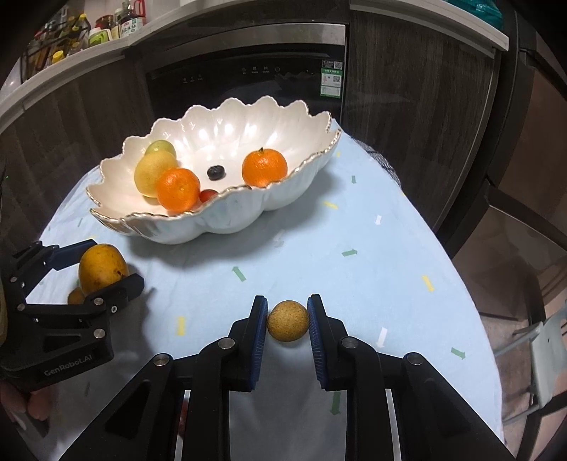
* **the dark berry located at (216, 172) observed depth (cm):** 23.6
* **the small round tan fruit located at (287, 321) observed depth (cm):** 10.2
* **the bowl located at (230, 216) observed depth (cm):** 14.0
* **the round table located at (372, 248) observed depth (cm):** 17.6
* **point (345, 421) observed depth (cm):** 9.5
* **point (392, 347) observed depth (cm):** 12.3
